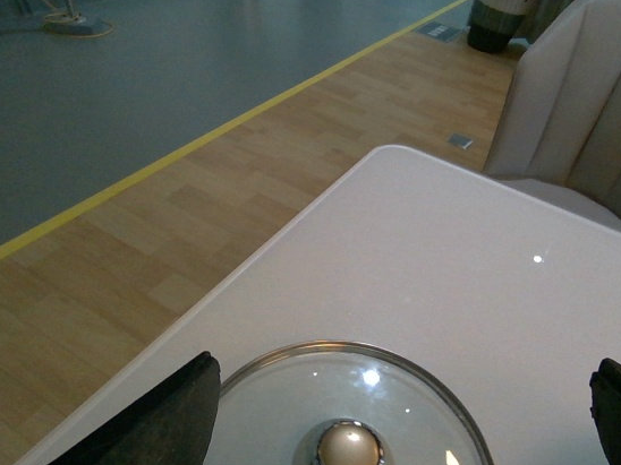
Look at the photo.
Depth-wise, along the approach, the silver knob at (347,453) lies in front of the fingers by 0.11 meters.
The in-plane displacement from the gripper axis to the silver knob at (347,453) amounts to 0.02 meters left and 0.17 meters down.
